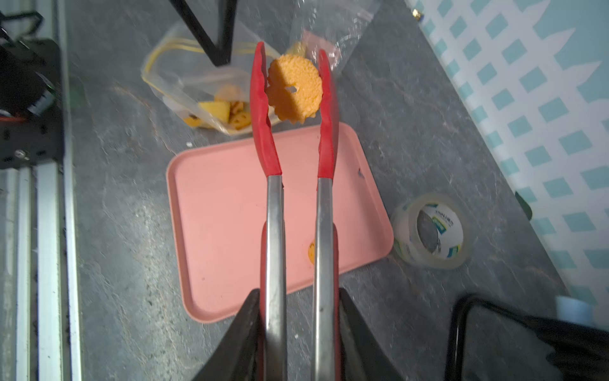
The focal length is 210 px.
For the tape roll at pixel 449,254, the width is 0.107 m.
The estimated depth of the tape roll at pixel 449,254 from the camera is 0.312 m.
